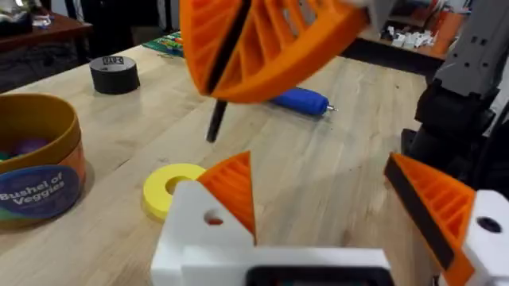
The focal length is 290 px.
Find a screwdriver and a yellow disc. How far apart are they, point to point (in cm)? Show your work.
Screwdriver: pixel (303, 100), depth ≈ 57.1 cm
Yellow disc: pixel (173, 173), depth ≈ 38.7 cm
Offset across the image ≈ 24.2 cm
Depth offset = 57.1 - 38.7 = 18.4 cm
Total distance = √(offset across the image² + depth offset²) = √(24.2² + 18.4²) = 30.4 cm
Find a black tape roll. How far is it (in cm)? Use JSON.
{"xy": [114, 70], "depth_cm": 55.8}
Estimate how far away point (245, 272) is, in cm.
8.3
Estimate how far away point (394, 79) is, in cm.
82.6
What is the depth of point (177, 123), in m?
0.515
